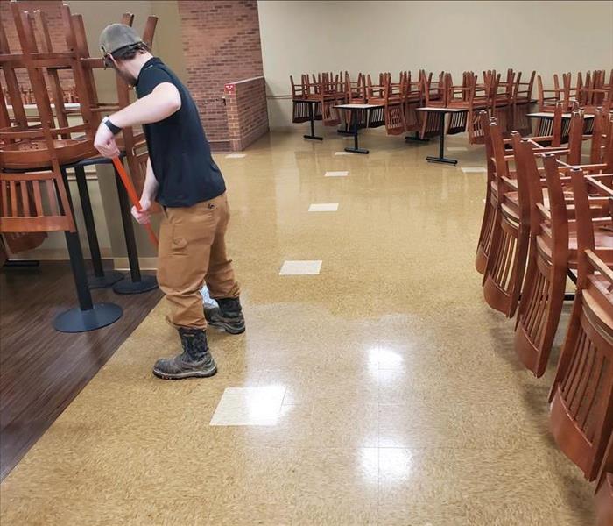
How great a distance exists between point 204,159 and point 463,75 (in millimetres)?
6452

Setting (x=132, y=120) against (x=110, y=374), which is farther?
(x=110, y=374)

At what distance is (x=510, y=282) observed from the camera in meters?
2.40

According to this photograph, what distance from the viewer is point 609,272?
1.31 metres

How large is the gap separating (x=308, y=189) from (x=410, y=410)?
3.72 meters

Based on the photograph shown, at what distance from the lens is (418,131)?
7.90 metres

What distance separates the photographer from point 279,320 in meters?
2.75

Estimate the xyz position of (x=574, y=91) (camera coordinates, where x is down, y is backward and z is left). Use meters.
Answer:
(-2.34, -7.40, -3.66)

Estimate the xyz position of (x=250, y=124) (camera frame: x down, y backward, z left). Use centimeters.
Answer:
(-220, -861, 88)

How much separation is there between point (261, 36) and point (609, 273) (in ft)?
29.7

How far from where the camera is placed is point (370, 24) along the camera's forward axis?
29.2 ft

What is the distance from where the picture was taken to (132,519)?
1.59 meters

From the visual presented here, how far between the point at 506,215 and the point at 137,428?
1.76m

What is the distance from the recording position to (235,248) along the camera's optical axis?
152 inches

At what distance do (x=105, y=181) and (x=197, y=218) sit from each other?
5.06 ft

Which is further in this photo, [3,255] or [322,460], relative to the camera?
[3,255]

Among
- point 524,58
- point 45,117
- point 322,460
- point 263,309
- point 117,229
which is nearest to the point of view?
point 322,460

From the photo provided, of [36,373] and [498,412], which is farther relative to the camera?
[36,373]

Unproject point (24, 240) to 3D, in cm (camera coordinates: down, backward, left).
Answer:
(-12, -302, 157)

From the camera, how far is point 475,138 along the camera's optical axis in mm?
6137

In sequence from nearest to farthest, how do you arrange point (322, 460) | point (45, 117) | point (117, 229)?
1. point (322, 460)
2. point (45, 117)
3. point (117, 229)

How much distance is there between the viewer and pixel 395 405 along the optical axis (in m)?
2.04

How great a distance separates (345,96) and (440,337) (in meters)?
6.72
